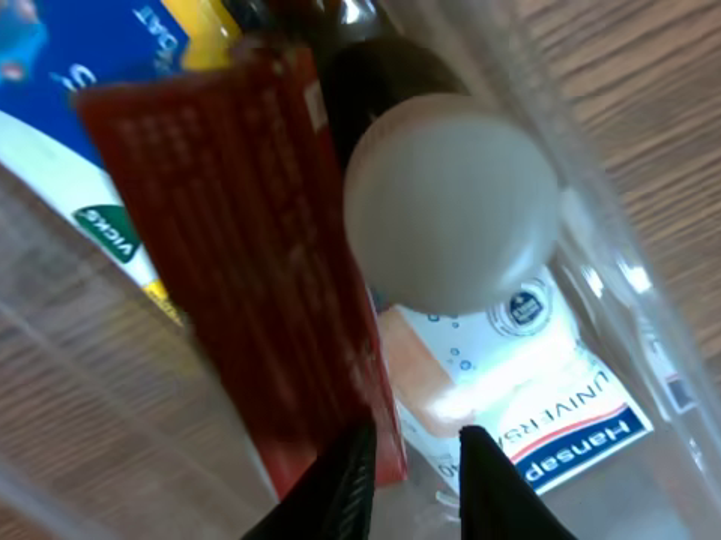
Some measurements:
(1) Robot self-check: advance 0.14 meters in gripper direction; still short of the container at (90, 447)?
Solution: no
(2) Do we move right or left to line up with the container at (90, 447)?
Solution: left
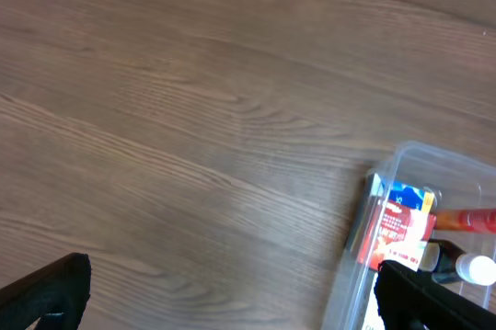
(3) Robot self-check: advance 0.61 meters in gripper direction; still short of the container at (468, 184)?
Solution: no
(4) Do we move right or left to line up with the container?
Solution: right
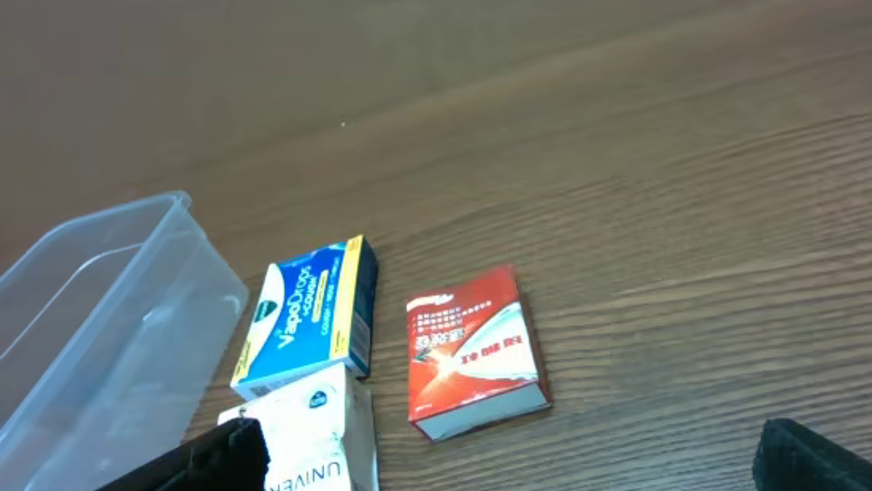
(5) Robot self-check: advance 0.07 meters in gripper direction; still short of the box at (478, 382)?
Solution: yes
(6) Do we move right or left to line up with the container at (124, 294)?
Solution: left
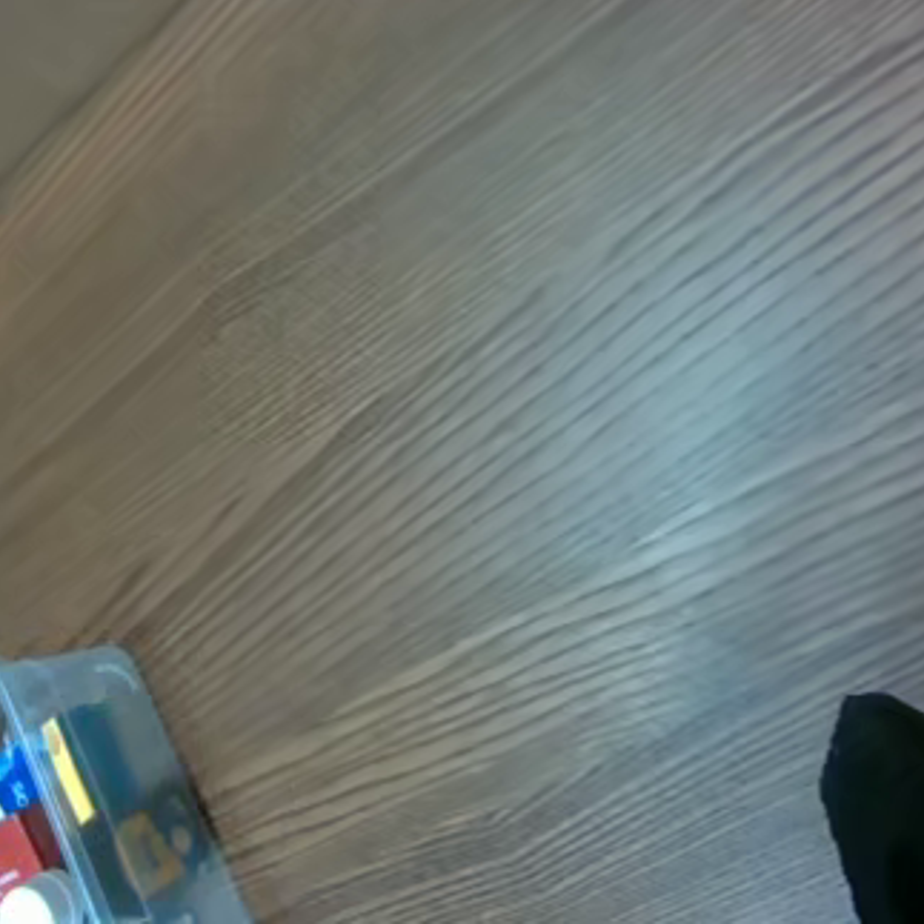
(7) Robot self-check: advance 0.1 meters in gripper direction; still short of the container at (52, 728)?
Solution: yes
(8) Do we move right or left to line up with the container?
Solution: left
